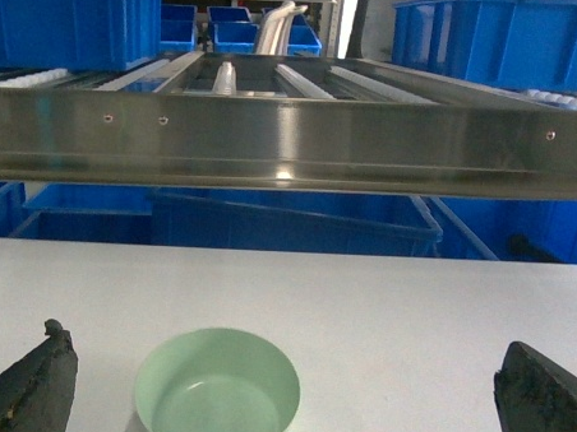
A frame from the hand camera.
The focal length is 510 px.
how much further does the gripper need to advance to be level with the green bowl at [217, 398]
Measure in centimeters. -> 21.2cm
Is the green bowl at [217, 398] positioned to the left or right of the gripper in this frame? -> left
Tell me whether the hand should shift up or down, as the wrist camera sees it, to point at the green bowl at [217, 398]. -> down
